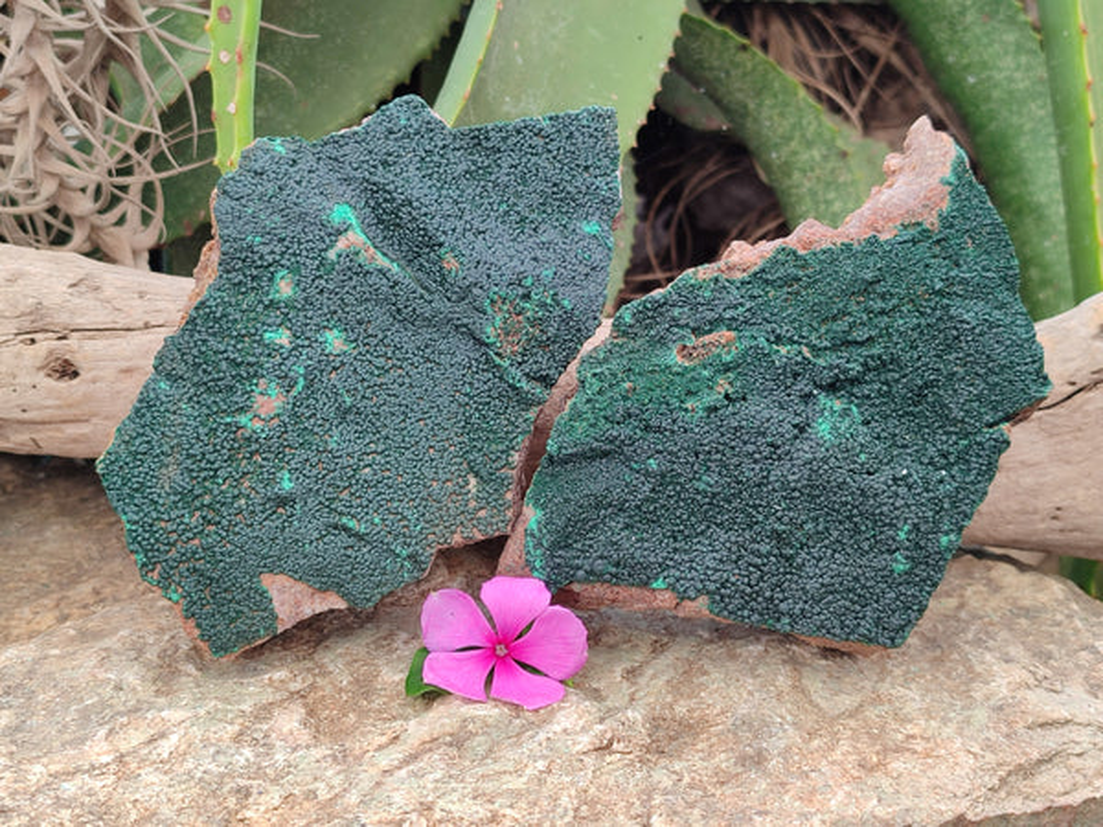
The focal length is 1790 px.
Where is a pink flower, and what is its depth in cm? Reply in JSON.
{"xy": [502, 642], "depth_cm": 43.2}
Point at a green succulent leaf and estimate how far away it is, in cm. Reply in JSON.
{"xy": [771, 124], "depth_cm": 61.9}
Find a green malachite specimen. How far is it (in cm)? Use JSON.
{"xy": [364, 357], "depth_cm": 44.3}
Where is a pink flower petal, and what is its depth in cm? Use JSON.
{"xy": [554, 644], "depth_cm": 43.0}
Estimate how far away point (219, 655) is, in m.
0.442
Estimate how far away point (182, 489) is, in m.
0.437
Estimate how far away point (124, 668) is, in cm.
44.2
